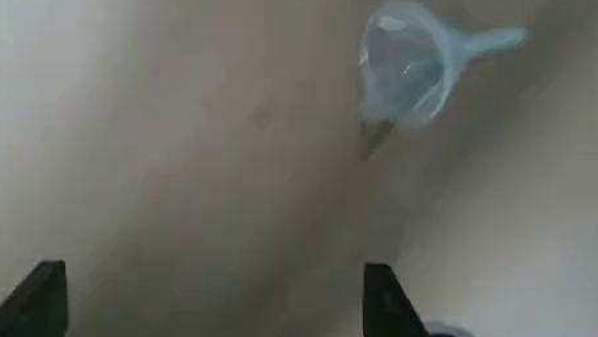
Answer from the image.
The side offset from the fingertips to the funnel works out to 14.0 cm right.
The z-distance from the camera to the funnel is 41.2 cm.
